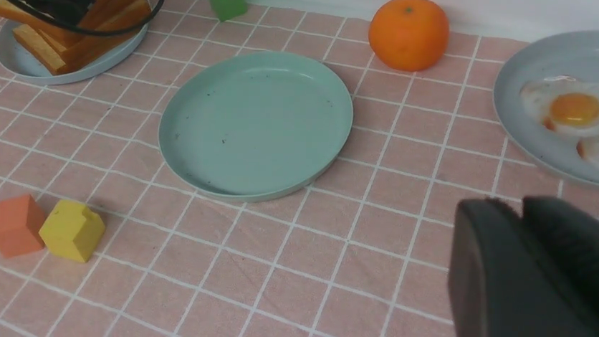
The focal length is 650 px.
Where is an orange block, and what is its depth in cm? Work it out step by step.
Pixel: (16, 216)
Opposite edges: (10, 199), (23, 254)
Apparent span = √((23 − 10)² + (254 − 199)²) = 57 px
Actual span ≈ 4.9 cm
Depth = focal length × actual span ÷ apparent span = 650 × 4.9 ÷ 57 = 55.9 cm
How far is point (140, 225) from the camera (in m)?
0.571
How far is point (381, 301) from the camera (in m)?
0.481
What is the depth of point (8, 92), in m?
0.739
